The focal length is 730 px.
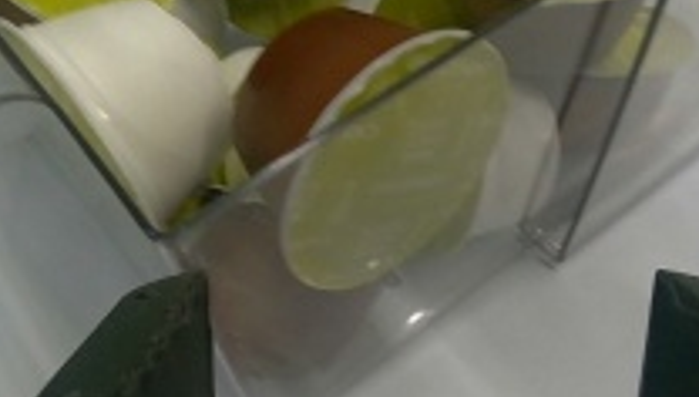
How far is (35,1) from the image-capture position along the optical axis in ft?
0.538

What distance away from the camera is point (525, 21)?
12.1 centimetres

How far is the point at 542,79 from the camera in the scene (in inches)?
5.51

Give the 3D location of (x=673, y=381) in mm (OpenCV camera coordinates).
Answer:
(40, 23, 88)

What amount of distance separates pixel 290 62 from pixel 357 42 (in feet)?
0.042

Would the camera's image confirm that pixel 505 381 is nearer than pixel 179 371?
No

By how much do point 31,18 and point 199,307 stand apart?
10.3 cm

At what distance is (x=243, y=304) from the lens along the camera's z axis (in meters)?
0.131

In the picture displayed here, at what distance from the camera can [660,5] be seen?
140mm

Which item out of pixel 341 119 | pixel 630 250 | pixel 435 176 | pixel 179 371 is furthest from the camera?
pixel 630 250

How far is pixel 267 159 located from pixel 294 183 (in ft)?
0.066

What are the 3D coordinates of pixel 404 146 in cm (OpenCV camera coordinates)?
(0.9, -0.9, 12.5)

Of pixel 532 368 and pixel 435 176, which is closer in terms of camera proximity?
pixel 435 176

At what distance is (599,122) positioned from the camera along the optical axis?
173mm

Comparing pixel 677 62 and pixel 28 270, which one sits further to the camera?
pixel 28 270

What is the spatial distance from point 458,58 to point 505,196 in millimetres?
67

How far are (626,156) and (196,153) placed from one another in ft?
0.431

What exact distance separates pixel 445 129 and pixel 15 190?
0.521ft

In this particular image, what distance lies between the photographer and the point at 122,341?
0.256 feet

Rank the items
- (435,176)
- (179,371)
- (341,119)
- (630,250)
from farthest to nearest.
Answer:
(630,250)
(435,176)
(341,119)
(179,371)

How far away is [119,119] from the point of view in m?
0.136

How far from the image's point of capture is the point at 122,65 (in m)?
0.141

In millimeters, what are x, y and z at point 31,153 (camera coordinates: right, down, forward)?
(-103, -14, 242)
